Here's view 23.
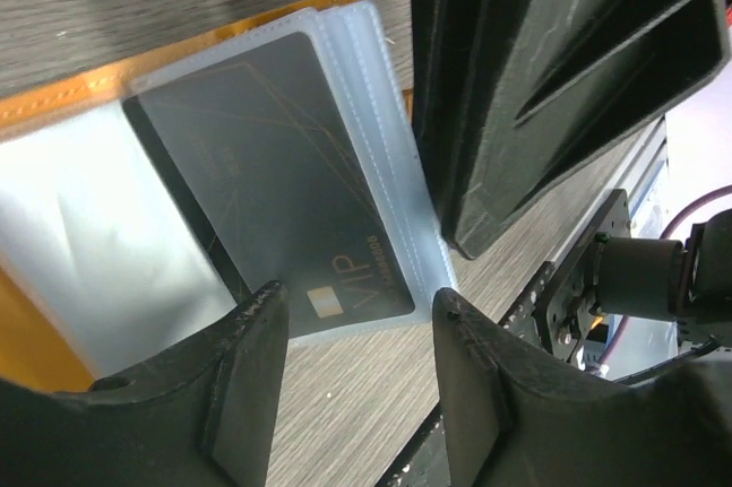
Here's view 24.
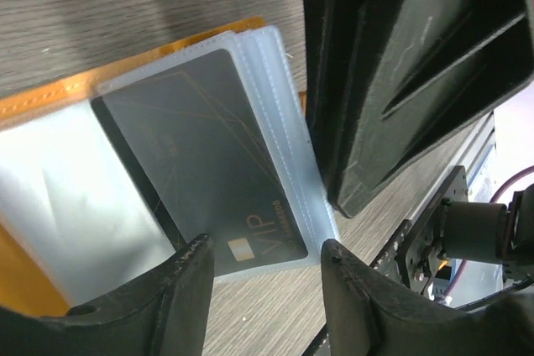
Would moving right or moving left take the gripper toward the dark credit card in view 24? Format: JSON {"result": "left"}
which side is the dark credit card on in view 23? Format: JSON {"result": "left"}
